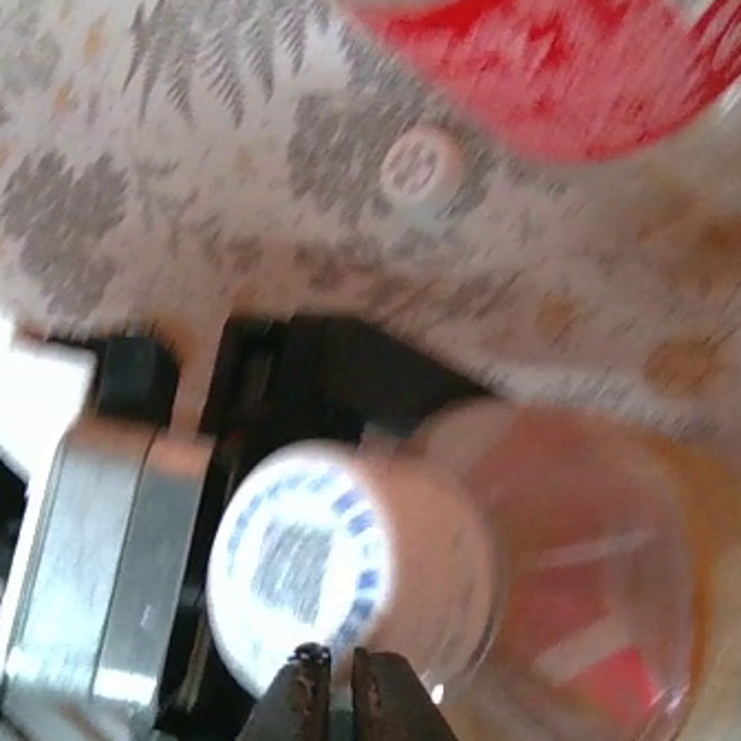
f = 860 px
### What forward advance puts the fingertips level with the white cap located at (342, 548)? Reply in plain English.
For the fingertips to be even with the white cap located at (342, 548), the arm must advance 0.009 meters.

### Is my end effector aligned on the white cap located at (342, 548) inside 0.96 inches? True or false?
True

